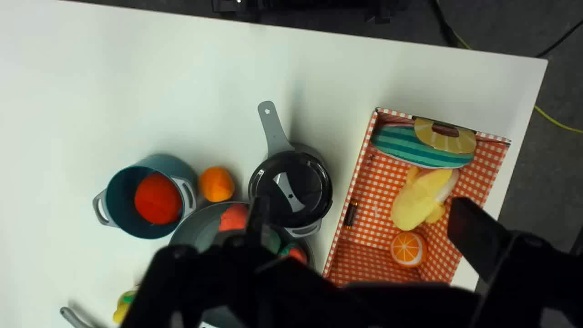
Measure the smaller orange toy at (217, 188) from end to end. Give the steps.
Real size ≈ 5.4 cm
Edge pixels: (210, 168), (222, 200)
Size in pixels = √((222 − 210)² + (200 − 168)²) = 34 px
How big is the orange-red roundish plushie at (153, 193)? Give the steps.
Real size ≈ 7.5 cm
Edge pixels: (145, 177), (168, 223)
Size in pixels = √((168 − 145)² + (223 − 177)²) = 51 px
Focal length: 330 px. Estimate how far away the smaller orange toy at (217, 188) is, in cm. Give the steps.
Depth = focal length × real size / size in pixels = 330 × 5.4 / 34 = 52.4 cm
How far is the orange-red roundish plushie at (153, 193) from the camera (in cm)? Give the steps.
Depth = focal length × real size / size in pixels = 330 × 7.5 / 51 = 48.5 cm
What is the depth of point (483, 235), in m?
0.129
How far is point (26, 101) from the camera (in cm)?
52.3
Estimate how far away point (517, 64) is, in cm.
48.6
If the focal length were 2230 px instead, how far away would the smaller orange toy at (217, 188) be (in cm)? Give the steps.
Depth = focal length × real size / size in pixels = 2230 × 5.4 / 34 = 354.2 cm
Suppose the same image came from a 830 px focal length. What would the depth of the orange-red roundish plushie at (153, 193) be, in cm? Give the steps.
Depth = focal length × real size / size in pixels = 830 × 7.5 / 51 = 122.1 cm
